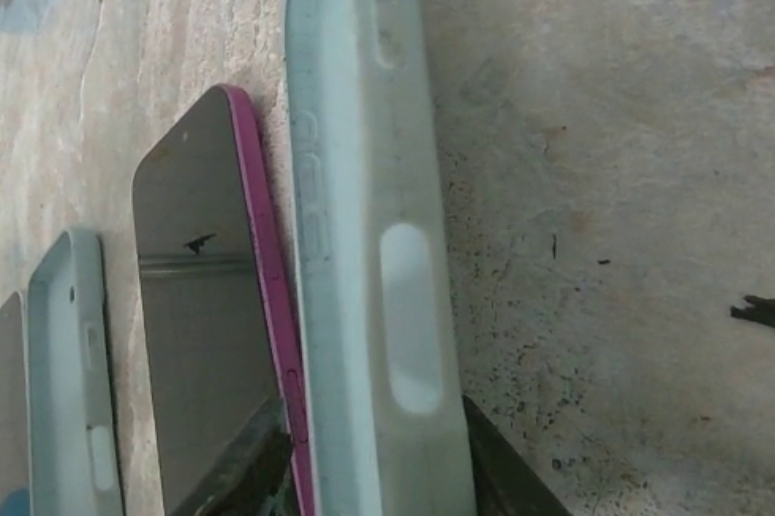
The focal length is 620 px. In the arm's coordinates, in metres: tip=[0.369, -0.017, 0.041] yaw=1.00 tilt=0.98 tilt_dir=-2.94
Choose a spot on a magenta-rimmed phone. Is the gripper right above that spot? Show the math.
Magenta-rimmed phone: at (212, 298)
Going straight down, the gripper lands at: (492, 408)
Offset right in the image ~ -0.085 m
Offset up in the image ~ 0.023 m
Image right, in the arm's axes = (cos(yaw), sin(yaw)) = (cos(1.00), sin(1.00)) = (0.540, 0.841)
Image up, in the arm's axes = (-sin(yaw), cos(yaw)) = (-0.841, 0.540)
Move = offset right * image right + offset up * image up = -0.085 * (0.540, 0.841) + 0.023 * (-0.841, 0.540) = (-0.065, -0.059) m
Target = tip + move = (0.369, -0.017) + (-0.065, -0.059) = (0.304, -0.076) m
Distance to move = sqrt((-0.065)**2 + (-0.059)**2) = 0.088 m
Lined up (within 0.02 m)? 0.088 >= 0.02, so no
